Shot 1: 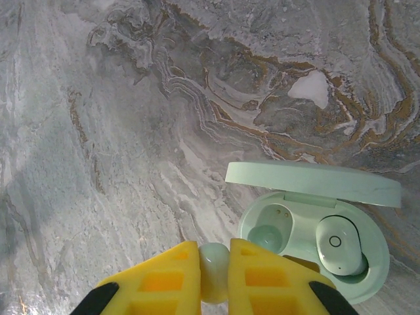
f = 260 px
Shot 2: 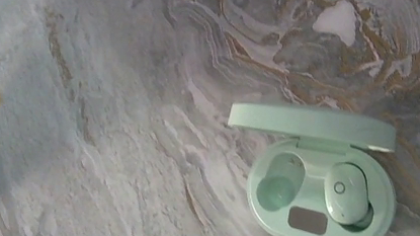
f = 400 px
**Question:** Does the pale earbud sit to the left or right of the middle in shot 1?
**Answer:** right

